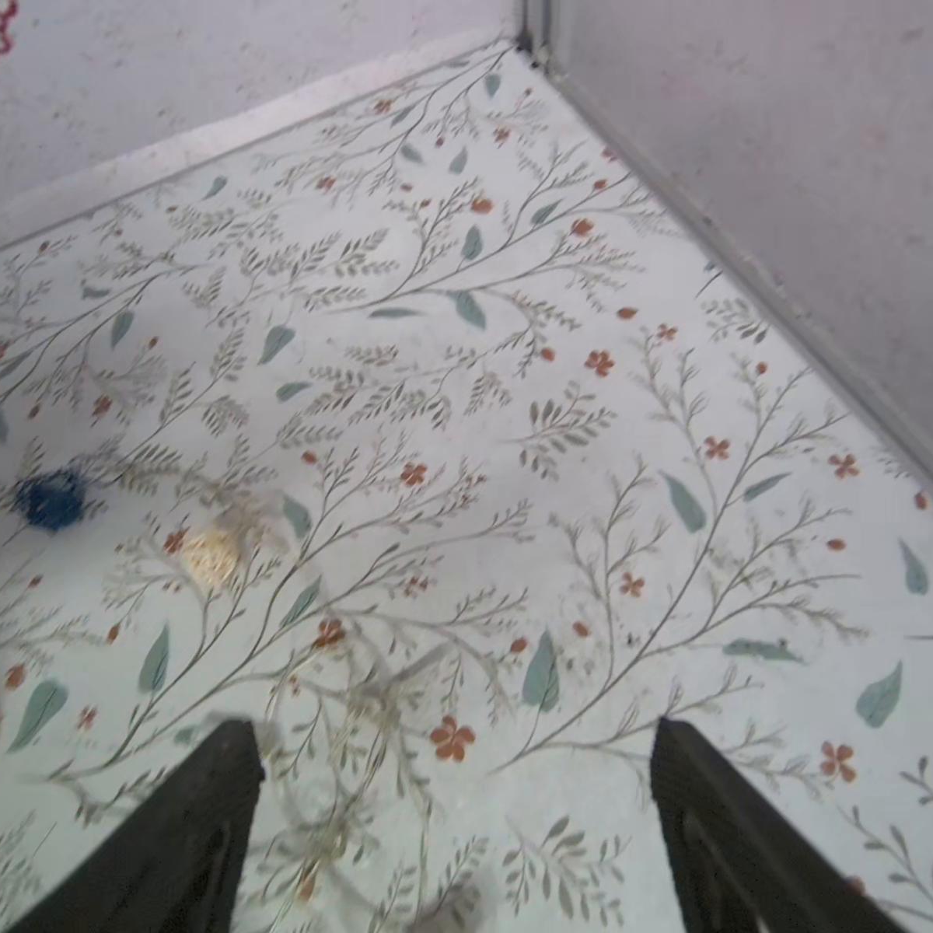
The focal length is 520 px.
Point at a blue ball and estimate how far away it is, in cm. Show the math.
Position in the image: (50, 494)
Opposite edges: (46, 473), (57, 529)
Size in pixels = sqrt((57 - 46)^2 + (529 - 473)^2) = 57 px
Real size: about 3.1 cm
Depth = focal length * real size / size in pixels = 520 * 3.1 / 57 = 28.3 cm
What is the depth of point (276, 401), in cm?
32.8
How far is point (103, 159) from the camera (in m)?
0.446
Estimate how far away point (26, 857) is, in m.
0.237
